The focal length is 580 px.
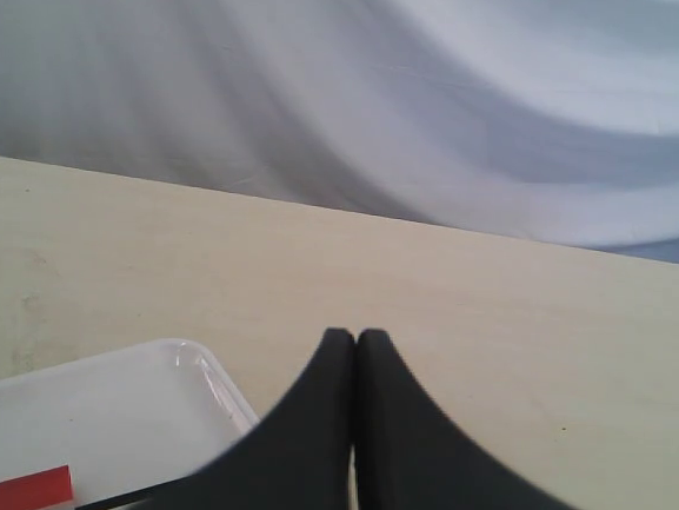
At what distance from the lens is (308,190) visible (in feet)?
3.866

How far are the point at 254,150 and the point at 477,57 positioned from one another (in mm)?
448

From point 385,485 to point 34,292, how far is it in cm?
47.9

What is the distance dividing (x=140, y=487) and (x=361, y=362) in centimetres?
28.6

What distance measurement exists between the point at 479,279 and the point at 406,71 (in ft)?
1.819

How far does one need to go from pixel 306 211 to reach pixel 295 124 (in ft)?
1.452

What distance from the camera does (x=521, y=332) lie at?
538 millimetres

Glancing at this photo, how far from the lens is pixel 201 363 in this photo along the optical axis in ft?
1.410

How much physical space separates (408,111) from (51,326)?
2.627 ft

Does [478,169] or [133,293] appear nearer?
[133,293]

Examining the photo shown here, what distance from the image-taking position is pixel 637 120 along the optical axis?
1117mm

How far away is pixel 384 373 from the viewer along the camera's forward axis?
0.316 ft

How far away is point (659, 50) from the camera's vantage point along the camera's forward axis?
1.036 metres

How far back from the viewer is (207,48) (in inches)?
39.24

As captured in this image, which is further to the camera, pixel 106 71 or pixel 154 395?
pixel 106 71

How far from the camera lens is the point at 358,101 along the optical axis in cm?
106.9

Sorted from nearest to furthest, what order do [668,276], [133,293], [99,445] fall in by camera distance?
[99,445] < [133,293] < [668,276]

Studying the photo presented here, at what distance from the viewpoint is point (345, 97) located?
1063mm

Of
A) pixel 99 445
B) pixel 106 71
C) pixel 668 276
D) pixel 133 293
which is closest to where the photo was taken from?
pixel 99 445

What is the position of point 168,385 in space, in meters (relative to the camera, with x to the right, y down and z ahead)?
(-0.118, 0.090, 0.409)

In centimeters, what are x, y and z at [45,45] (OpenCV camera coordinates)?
(-50.1, -35.7, 98.2)

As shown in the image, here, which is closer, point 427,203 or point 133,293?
point 133,293

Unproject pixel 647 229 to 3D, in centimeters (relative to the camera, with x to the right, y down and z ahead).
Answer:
(66.8, -5.7, 126.5)
